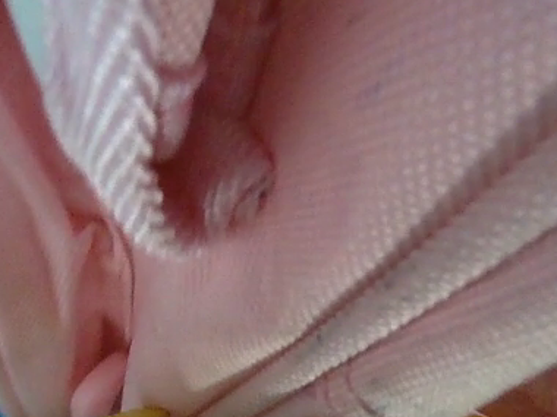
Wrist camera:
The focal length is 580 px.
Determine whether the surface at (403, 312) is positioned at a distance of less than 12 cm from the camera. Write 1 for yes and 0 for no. 1
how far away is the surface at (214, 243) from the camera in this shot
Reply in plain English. The surface at (214, 243) lies at roughly 7.7 cm from the camera.
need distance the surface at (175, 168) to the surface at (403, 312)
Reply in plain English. The real-world distance between the surface at (175, 168) and the surface at (403, 312) is approximately 3.2 cm.
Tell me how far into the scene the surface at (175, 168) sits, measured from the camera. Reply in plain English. The surface at (175, 168) sits 7.0 cm from the camera.
